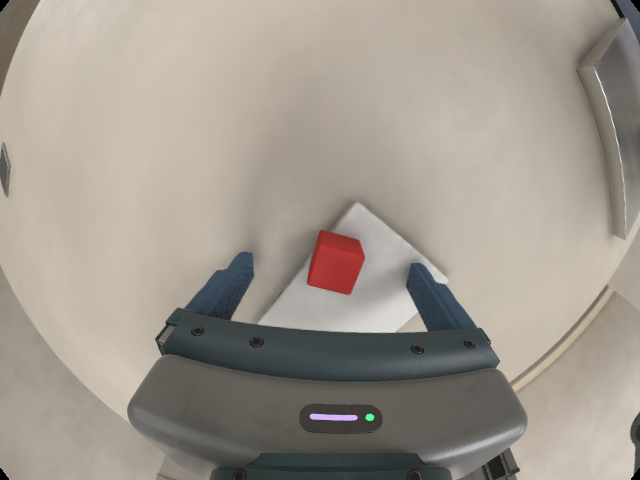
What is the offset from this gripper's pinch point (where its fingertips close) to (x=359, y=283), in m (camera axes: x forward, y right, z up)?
(0.006, 0.021, -0.010)

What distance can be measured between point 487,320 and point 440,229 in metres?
0.127

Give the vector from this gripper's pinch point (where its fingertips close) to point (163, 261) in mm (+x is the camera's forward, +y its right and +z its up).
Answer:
(16, -147, 2)

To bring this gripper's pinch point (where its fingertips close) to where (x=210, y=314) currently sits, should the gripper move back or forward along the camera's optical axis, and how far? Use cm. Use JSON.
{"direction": "back", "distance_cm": 6.7}

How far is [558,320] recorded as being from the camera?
19.8cm

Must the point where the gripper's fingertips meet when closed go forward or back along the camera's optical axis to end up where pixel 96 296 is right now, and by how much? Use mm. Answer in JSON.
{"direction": "forward", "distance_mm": 42}

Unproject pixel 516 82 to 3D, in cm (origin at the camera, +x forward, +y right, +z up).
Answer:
(11.2, 15.8, 12.7)

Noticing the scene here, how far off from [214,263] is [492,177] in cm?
22.9

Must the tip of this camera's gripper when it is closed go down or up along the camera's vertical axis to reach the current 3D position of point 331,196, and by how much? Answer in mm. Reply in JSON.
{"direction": "up", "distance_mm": 50}

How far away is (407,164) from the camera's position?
14.5cm

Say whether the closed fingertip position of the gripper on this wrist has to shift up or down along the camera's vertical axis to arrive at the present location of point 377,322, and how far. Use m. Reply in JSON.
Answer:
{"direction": "down", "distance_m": 0.046}

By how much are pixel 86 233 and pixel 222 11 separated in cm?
25.7

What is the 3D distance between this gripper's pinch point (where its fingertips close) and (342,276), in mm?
28

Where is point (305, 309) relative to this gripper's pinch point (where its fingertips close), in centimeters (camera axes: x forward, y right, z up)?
(1.6, -1.9, -3.3)

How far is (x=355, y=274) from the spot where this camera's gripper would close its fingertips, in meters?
0.031

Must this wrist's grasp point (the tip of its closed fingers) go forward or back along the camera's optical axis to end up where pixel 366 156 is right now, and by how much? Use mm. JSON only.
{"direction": "back", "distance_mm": 18}

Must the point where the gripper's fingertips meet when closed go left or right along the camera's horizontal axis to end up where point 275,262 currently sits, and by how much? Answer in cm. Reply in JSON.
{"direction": "left", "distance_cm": 4.1}

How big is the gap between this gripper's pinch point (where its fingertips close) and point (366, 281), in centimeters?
2.8

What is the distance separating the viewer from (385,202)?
155 mm

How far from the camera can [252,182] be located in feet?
0.501
